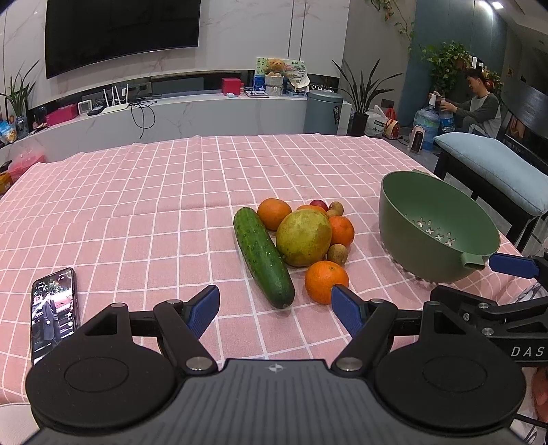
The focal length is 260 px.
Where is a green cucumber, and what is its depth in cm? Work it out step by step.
Location: (261, 255)
Endpoints: (247, 266), (277, 250)
Apparent size = sqrt((277 - 247)^2 + (266 - 250)^2) = 34 px
Physical size: about 3.5 cm
Depth = focal length * physical size / apparent size = 260 * 3.5 / 34 = 26.8 cm
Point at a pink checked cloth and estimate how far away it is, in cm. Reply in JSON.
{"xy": [139, 220], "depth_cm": 33.0}
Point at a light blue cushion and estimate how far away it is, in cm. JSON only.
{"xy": [488, 156], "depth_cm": 51.9}
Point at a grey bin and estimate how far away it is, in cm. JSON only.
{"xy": [322, 115], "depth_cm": 152.7}
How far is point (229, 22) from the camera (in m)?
1.335
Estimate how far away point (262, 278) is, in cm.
24.2
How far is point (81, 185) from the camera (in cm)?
40.1
